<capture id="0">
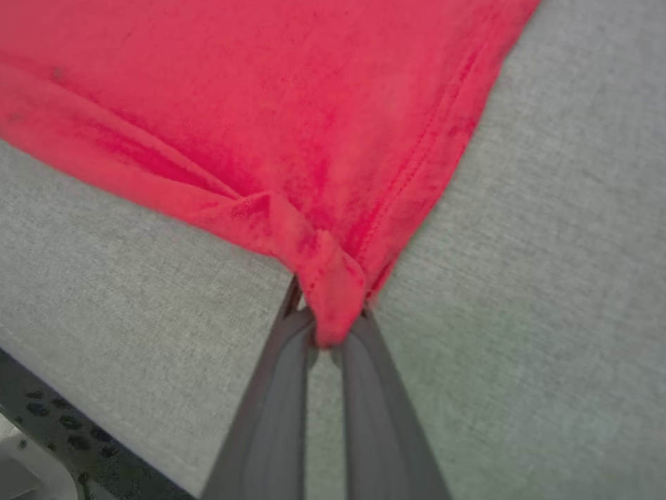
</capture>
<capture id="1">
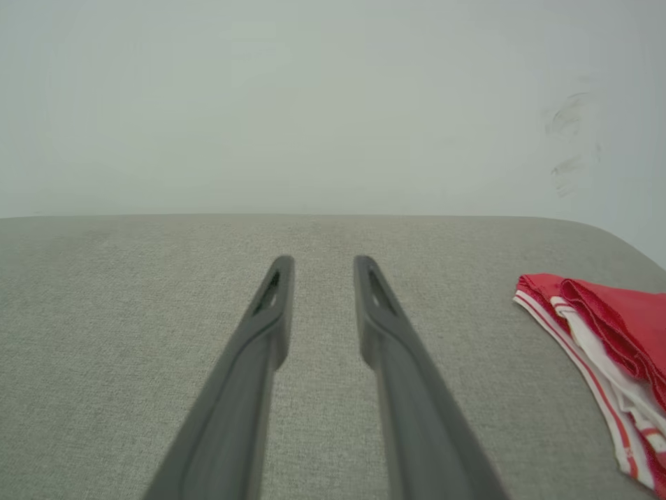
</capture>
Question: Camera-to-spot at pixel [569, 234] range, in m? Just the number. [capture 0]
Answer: 0.129

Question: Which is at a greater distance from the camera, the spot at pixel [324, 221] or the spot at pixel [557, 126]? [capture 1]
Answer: spot at pixel [557, 126]

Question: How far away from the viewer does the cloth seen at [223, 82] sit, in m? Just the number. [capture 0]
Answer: 0.142

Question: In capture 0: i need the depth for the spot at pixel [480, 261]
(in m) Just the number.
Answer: 0.128

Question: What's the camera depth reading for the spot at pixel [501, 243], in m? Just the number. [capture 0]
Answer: 0.129

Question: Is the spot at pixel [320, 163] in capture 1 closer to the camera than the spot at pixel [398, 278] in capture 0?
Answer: No.

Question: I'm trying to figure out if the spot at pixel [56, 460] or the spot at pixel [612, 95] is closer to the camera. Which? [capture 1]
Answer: spot at pixel [56, 460]

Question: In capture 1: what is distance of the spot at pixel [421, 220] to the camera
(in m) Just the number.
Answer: 0.475

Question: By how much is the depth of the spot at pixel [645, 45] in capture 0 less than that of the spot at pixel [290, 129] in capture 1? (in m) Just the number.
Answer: 0.471

